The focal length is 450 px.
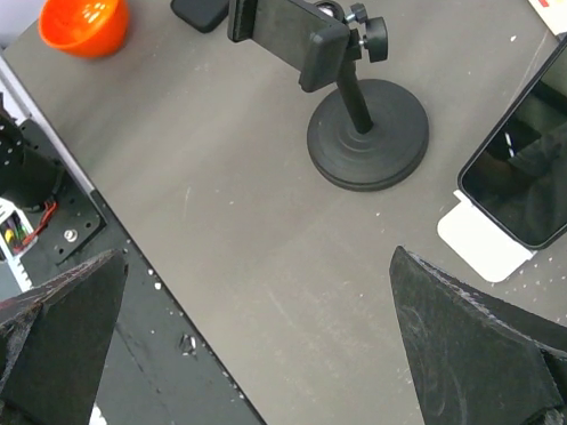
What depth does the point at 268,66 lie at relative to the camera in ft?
1.580

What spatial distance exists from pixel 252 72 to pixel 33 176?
0.257m

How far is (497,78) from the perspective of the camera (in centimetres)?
41.1

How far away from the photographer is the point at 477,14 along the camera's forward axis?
435mm

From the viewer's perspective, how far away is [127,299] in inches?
17.27

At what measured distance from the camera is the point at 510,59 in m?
0.413

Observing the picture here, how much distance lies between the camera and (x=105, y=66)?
0.547 m

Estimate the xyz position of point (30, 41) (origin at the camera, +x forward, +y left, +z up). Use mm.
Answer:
(602, 354, 239)

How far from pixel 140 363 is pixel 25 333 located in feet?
1.170

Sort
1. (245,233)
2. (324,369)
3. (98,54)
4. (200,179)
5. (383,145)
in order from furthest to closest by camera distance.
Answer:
(98,54), (200,179), (245,233), (383,145), (324,369)

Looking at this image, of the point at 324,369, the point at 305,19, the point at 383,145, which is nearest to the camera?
the point at 305,19

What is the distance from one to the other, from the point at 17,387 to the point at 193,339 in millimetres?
338

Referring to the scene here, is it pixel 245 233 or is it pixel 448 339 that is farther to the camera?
pixel 245 233

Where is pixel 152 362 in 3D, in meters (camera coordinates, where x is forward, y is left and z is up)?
(0.412, 0.121, -0.138)

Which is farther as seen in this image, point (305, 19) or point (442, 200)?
point (442, 200)

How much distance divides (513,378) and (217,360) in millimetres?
353

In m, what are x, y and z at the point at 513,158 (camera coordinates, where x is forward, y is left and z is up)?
(0.292, -0.149, 0.035)

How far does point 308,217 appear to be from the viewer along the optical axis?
41.9 centimetres

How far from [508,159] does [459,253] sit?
0.329 ft

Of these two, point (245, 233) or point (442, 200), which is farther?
point (245, 233)

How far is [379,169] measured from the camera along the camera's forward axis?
39.8cm

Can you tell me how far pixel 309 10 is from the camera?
0.768 feet

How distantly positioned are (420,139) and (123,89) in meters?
0.350
